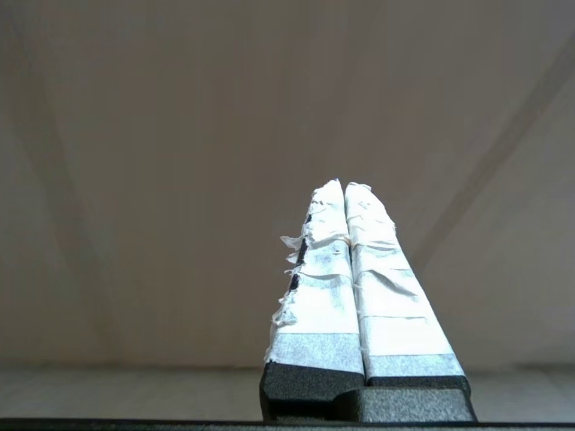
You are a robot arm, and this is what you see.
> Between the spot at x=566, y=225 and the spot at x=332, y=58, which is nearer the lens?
spot at x=332, y=58
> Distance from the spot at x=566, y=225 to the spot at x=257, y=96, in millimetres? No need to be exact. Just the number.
418
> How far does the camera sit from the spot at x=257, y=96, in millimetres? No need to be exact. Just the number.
319
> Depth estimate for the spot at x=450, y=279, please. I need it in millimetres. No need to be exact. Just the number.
555
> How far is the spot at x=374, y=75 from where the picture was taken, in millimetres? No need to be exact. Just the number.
305
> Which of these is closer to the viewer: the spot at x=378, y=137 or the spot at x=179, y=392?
spot at x=378, y=137
